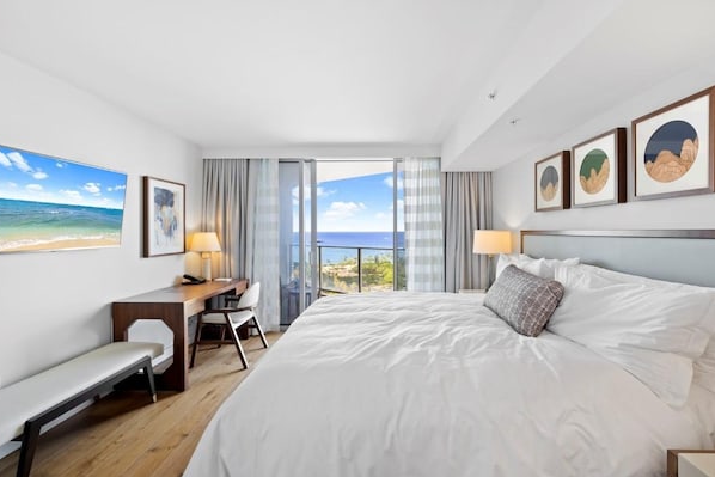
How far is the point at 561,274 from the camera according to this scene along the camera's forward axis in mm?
2144

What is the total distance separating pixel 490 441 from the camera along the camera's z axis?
45.6 inches

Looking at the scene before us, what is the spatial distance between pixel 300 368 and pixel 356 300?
1.27 metres

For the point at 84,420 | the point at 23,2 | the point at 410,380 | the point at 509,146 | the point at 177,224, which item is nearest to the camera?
the point at 410,380

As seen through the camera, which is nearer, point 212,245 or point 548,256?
point 548,256

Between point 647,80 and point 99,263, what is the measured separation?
3917mm

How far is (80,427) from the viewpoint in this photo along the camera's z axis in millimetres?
2402

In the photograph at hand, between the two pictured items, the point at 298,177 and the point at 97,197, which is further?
the point at 298,177

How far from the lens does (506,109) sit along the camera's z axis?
2.14m

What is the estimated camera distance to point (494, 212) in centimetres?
435

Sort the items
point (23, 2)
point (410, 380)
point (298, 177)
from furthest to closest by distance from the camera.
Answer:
point (298, 177) → point (23, 2) → point (410, 380)

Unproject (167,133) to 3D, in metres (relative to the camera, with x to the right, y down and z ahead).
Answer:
(-2.06, -1.15, 3.74)

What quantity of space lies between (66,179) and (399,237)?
11.3 ft

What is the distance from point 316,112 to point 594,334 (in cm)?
272

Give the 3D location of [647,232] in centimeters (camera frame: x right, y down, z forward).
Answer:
(158, -3, 181)

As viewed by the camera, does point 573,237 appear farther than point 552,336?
Yes

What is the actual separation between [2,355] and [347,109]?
2.96 meters

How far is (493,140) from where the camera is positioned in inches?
111

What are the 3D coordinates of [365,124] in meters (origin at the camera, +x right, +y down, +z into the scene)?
(0.09, -1.19, 3.53)

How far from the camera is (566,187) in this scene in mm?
2678

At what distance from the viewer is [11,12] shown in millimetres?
1768

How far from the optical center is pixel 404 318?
86.7 inches

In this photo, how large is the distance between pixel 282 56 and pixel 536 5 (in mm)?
1448
